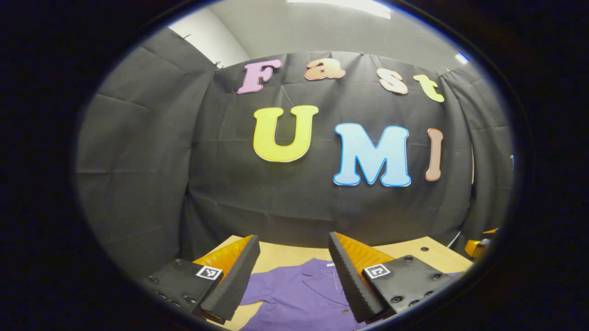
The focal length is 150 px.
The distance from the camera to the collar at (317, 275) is 8.3 in.
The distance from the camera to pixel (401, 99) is 11.5 in.
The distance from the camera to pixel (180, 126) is 15.6 in.
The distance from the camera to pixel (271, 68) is 16.8 in.
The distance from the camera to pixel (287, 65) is 16.2 in.
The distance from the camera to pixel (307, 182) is 13.7 in.
